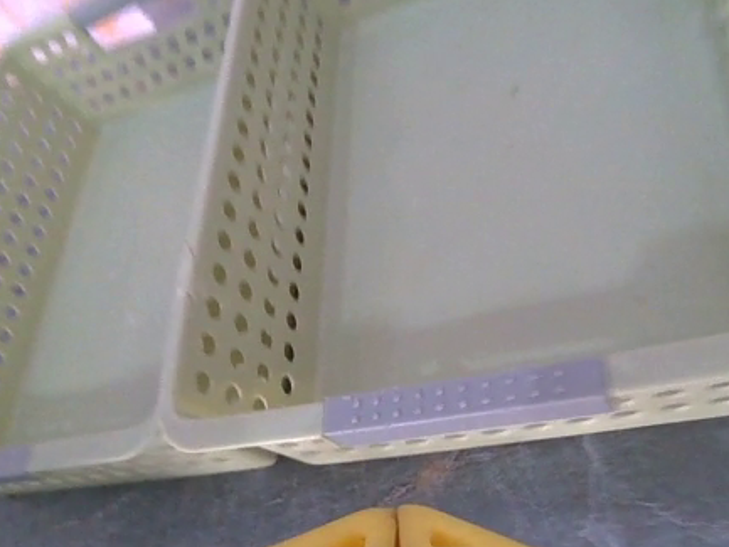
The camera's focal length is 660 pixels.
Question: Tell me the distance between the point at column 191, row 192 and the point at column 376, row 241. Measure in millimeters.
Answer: Approx. 149 mm

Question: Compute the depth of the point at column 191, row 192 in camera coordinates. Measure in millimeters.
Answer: Approx. 408 mm

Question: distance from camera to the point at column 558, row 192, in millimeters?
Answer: Approx. 280 mm

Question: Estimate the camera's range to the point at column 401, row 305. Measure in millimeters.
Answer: Approx. 291 mm

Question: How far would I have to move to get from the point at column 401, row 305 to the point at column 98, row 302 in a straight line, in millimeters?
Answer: Approx. 207 mm

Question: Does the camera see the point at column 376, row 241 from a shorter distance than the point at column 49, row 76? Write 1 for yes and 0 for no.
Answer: 1

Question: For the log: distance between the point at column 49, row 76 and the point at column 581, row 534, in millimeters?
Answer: Approx. 435 mm

